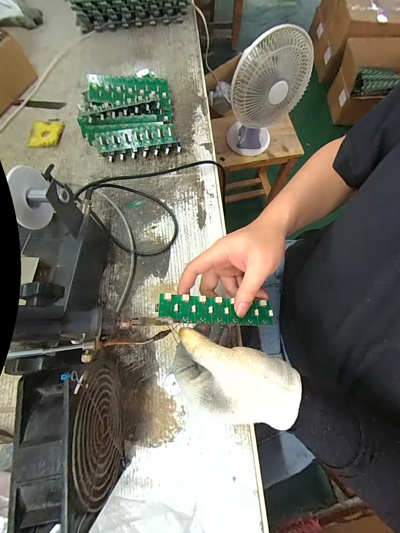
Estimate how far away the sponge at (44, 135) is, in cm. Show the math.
Edge pixels: (30, 132), (63, 132)
Real size ≈ 6.1 cm
Apparent size = 63 − 30 = 33 px
Focal length ≈ 230 px
Depth = focal length × real size ÷ apparent size = 230 × 6.1 ÷ 33 = 42.5 cm
